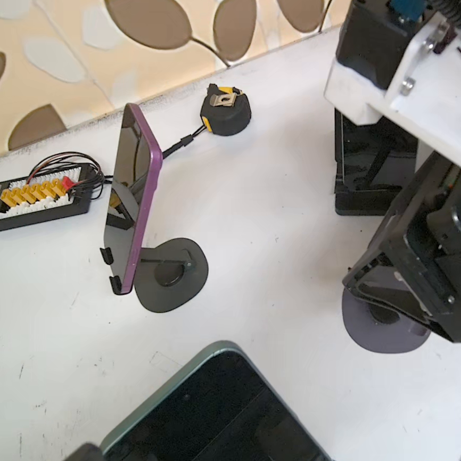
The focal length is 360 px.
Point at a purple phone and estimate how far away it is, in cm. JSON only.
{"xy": [137, 163], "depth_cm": 26.9}
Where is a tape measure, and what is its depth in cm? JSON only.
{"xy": [226, 114], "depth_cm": 45.9}
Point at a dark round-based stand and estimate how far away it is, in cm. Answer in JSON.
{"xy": [173, 269], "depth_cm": 38.9}
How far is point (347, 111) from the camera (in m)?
0.174
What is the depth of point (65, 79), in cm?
52.1
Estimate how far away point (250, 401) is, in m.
0.162
